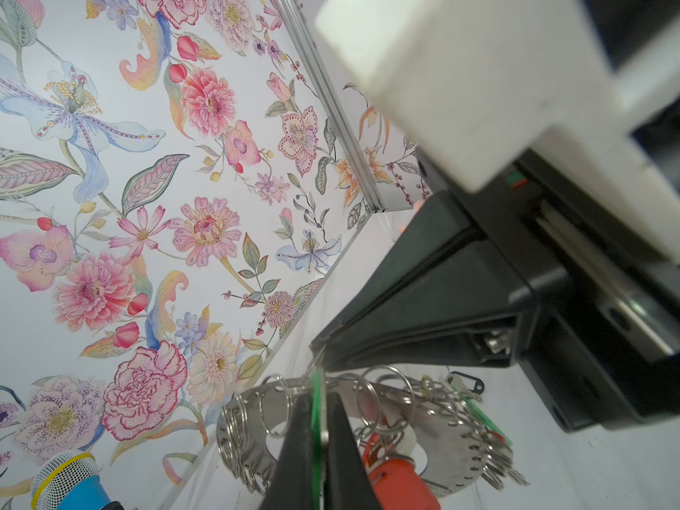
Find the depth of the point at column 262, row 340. Around 27.3 inches
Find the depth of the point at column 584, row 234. Around 3.4 inches
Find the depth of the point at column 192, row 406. Around 22.5 inches
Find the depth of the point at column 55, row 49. Around 16.1 inches
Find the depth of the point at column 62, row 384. Around 16.8 inches
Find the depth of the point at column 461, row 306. Around 3.5 inches
